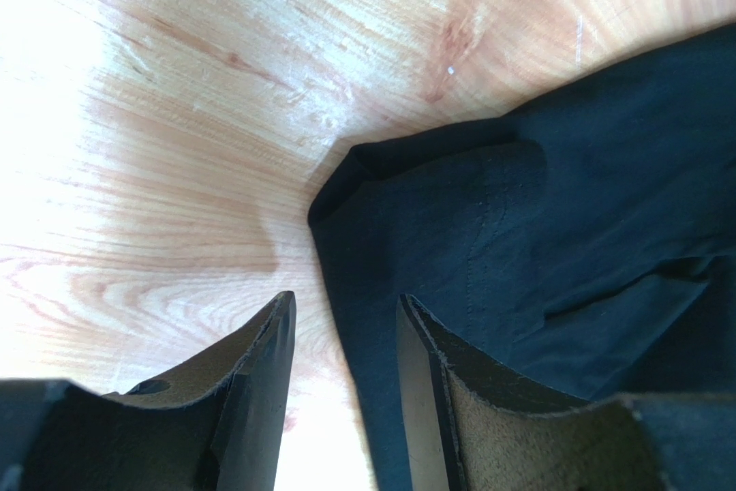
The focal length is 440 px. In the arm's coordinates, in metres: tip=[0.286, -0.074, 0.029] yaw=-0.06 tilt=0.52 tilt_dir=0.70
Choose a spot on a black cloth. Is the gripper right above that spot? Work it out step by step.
Black cloth: pixel (567, 219)
Going straight down, the gripper lands at: (327, 278)
Gap right in the image: about 0.118 m
Gap up in the image: about 0.002 m
Image right, in the arm's axes = (cos(yaw), sin(yaw)) = (cos(-0.06), sin(-0.06)) = (0.998, -0.060)
Image up, in the arm's axes = (-sin(yaw), cos(yaw)) = (0.060, 0.998)
Move = gap right * image right + gap up * image up = 0.118 * (0.998, -0.060) + 0.002 * (0.060, 0.998) = (0.118, -0.005) m
New position = tip + move = (0.286, -0.074) + (0.118, -0.005) = (0.404, -0.079) m
Distance to move = sqrt(0.118^2 + (-0.005)^2) = 0.118 m
Lined up (within 0.02 m)? 0.118 >= 0.02, so no
